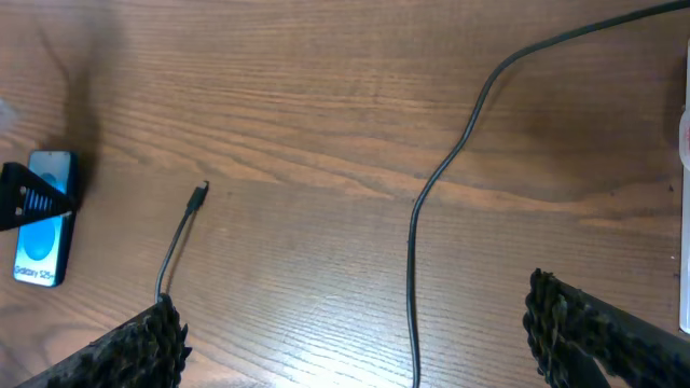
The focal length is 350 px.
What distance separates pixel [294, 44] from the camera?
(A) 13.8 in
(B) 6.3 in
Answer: (A)
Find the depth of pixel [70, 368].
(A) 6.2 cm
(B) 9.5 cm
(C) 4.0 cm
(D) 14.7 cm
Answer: (A)
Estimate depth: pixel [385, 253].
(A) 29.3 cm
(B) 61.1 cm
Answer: (A)
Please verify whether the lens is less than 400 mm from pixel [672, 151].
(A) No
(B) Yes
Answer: (B)
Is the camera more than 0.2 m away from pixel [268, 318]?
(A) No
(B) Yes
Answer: (B)
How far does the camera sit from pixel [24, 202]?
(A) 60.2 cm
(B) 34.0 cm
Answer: (B)
